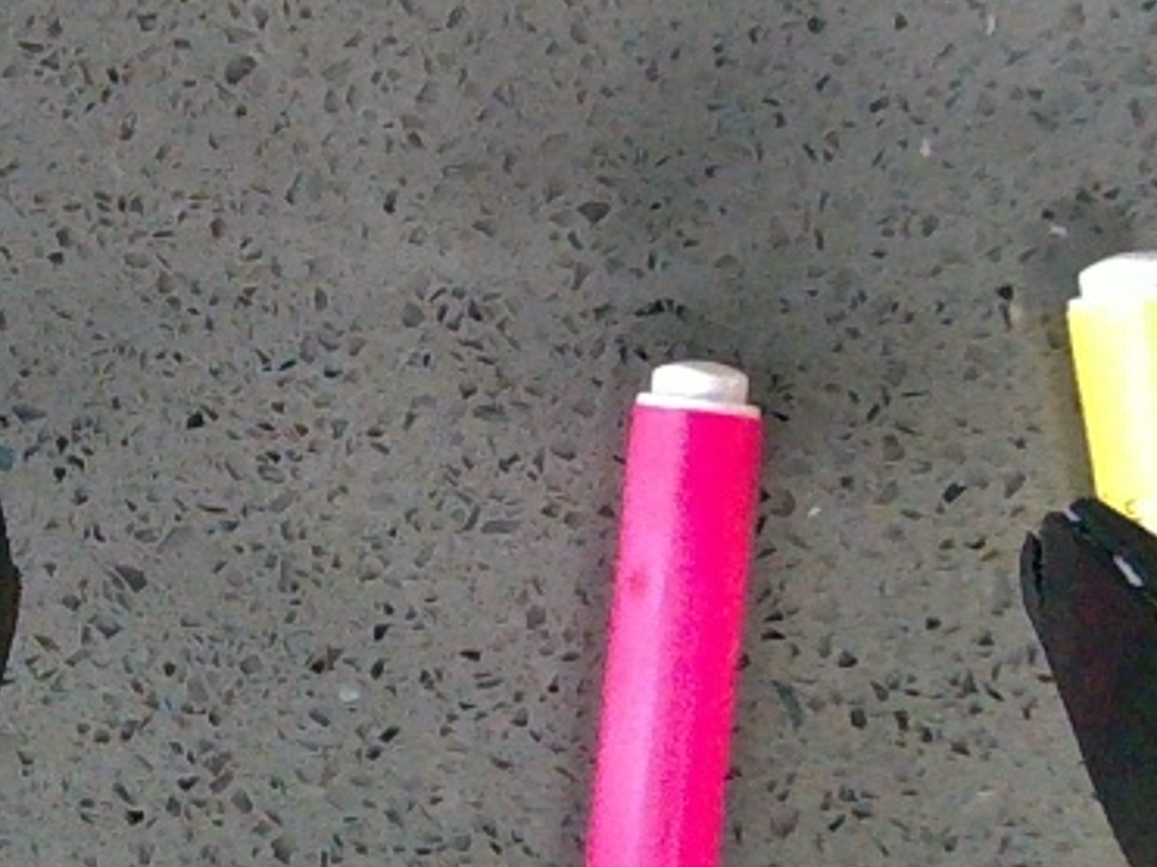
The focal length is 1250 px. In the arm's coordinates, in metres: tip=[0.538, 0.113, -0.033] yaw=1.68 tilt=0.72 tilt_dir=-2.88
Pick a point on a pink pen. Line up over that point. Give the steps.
Pink pen: pixel (678, 709)
Spot straight below the gripper: (515, 518)
Offset right in the image ≈ 0.019 m
Offset up in the image ≈ -0.021 m
Image right, in the arm's axes = (cos(yaw), sin(yaw)) = (cos(1.68), sin(1.68)) = (-0.109, 0.994)
Image up, in the arm's axes = (-sin(yaw), cos(yaw)) = (-0.994, -0.109)
Move = offset right * image right + offset up * image up = 0.019 * (-0.109, 0.994) + (-0.021) * (-0.994, -0.109) = (0.019, 0.021) m
New position = tip + move = (0.538, 0.113) + (0.019, 0.021) = (0.557, 0.134) m
Length of the move = sqrt(0.019^2 + 0.021^2) = 0.028 m
Lined up before the move (within 0.02 m)? 0.028 >= 0.02, so no
